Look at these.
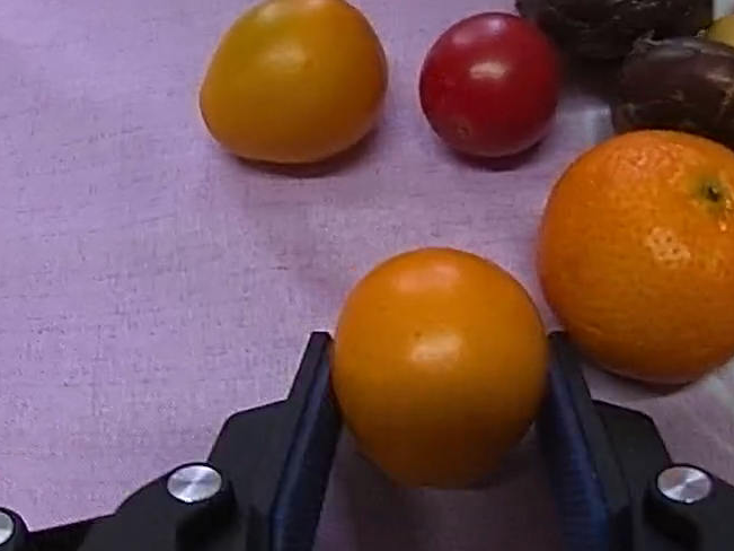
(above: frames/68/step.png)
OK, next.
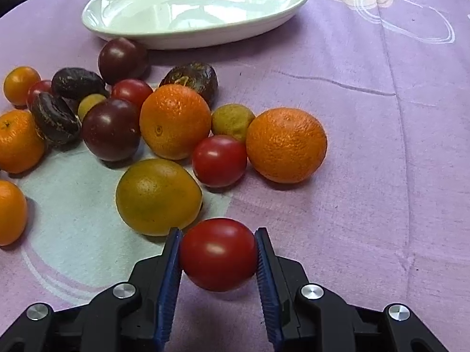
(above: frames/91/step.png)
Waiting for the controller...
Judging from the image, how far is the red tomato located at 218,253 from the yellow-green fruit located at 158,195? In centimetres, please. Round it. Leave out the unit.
4
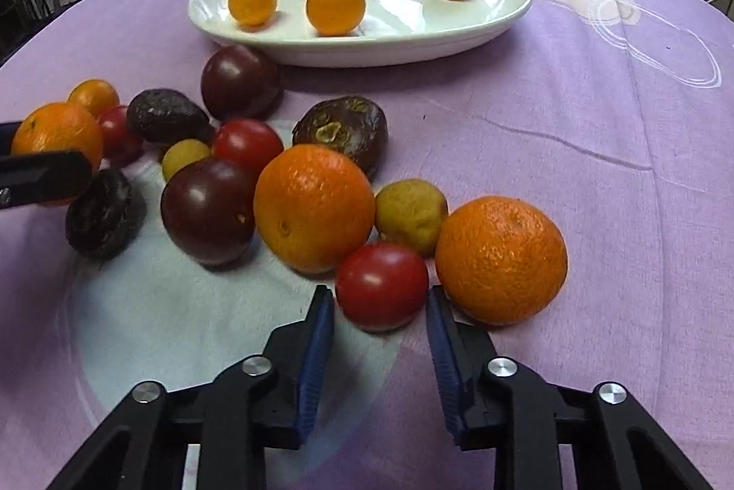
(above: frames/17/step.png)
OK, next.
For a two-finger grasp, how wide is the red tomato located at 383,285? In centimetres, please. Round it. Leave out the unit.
3
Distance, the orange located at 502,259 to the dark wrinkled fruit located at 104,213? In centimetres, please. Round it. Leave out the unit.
15
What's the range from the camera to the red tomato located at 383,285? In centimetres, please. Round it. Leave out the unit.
11
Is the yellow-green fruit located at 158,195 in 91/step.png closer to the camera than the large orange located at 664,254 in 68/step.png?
no
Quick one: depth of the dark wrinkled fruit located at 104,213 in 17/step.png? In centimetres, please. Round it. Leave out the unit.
13
